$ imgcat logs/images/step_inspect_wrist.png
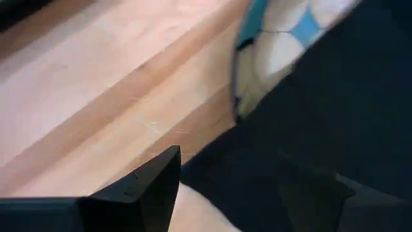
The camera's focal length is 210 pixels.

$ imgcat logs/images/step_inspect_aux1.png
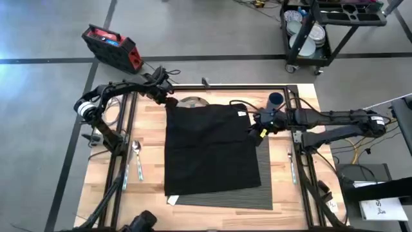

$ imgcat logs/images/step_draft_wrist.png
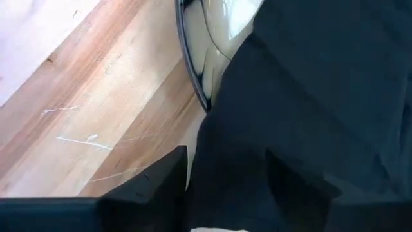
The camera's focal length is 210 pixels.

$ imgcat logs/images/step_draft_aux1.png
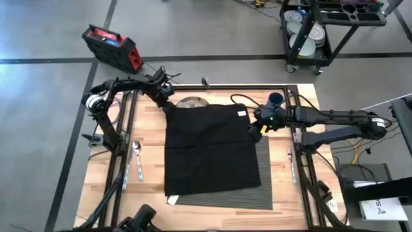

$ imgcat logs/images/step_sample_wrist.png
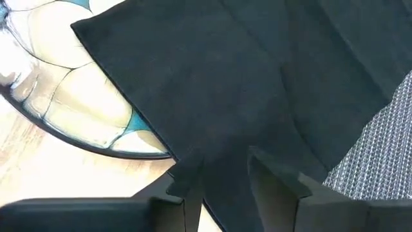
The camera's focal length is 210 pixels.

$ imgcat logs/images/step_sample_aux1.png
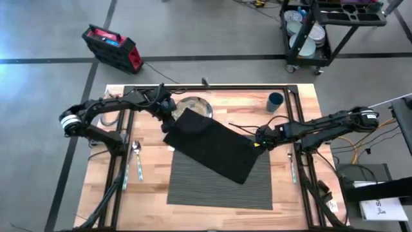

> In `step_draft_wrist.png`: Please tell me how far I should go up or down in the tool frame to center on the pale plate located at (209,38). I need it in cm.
6 centimeters up.
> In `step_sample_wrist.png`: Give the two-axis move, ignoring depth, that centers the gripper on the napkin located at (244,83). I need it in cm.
2 centimeters right, 2 centimeters up.
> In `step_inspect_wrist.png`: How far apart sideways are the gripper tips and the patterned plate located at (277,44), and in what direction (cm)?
4 centimeters right.
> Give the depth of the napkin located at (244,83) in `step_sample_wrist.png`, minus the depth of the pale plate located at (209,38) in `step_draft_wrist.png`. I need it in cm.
7 centimeters.
